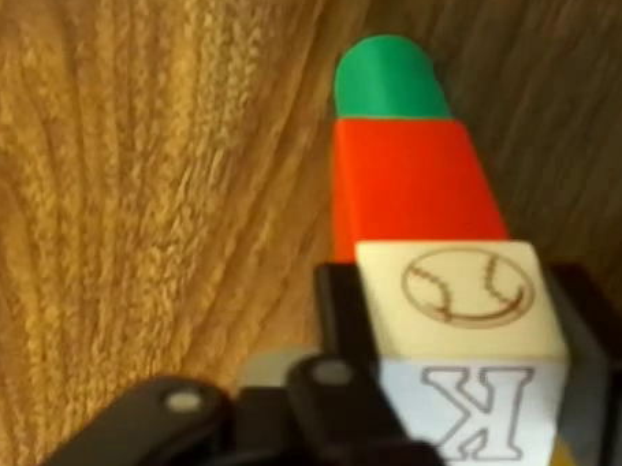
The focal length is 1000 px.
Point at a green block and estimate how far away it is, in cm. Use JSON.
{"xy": [383, 84], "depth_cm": 25.2}
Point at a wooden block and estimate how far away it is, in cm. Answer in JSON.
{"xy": [455, 293], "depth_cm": 15.6}
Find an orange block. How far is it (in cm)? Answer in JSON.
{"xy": [406, 170], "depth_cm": 20.5}
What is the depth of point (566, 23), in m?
0.278
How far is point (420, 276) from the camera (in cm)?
15.9
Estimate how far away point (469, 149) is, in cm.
21.3
